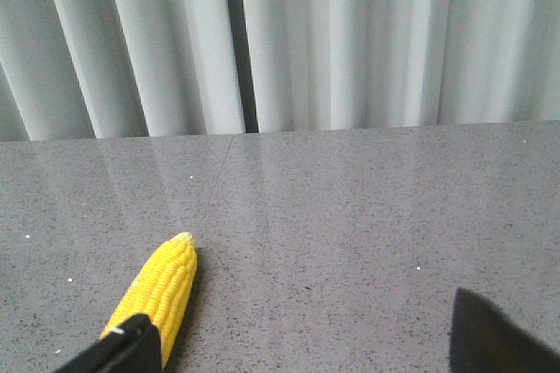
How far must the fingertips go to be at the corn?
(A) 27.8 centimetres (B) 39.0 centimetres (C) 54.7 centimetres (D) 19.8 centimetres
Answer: A
